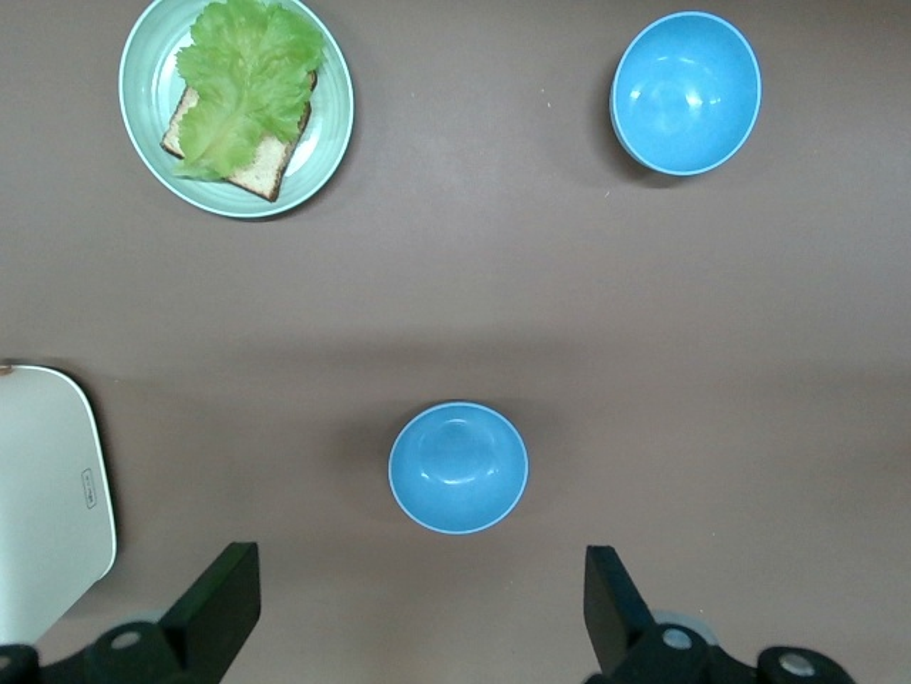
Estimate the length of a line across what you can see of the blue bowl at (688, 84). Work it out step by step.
Actual size ≈ 13.4 cm
Opposite edges: (611, 93), (760, 93)
Size in the image = 760 − 611 = 149 px
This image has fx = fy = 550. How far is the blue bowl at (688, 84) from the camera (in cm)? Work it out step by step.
Distance from the camera = focal length × actual size ÷ size in the image = 550 × 13.4 ÷ 149 = 49.5 cm
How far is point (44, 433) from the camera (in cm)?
47.6
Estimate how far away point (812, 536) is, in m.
0.634
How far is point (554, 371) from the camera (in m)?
0.576
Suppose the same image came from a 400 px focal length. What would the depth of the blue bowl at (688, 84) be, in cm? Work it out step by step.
Distance from the camera = focal length × actual size ÷ size in the image = 400 × 13.4 ÷ 149 = 36.0 cm
